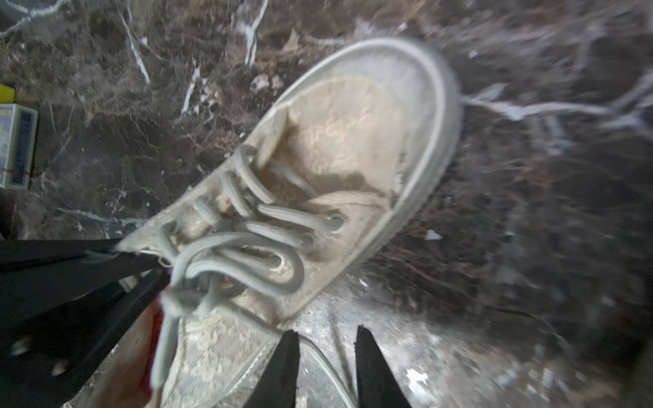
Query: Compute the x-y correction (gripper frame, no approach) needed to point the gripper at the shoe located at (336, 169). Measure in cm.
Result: Go 0.6 centimetres right and 5.4 centimetres up.
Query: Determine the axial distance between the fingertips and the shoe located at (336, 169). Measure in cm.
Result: 4.7 centimetres ahead.
